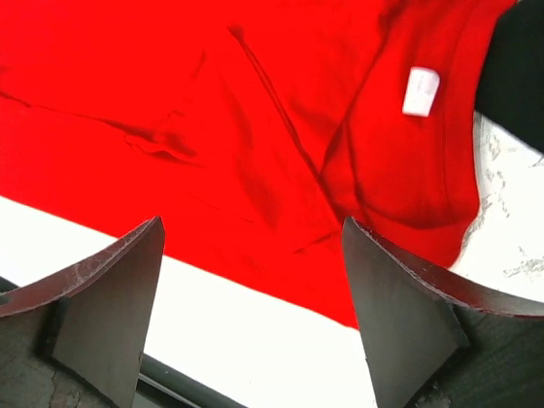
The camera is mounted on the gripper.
**Question:** Would the white neck label make it through a 3 centimetres-wide passage? True or false?
**Answer:** true

**Question:** I'd like the distance from the camera to the white neck label.
**Answer:** roughly 21.6 centimetres

**Question:** How long is the white neck label physically?
**Answer:** roughly 2.7 centimetres

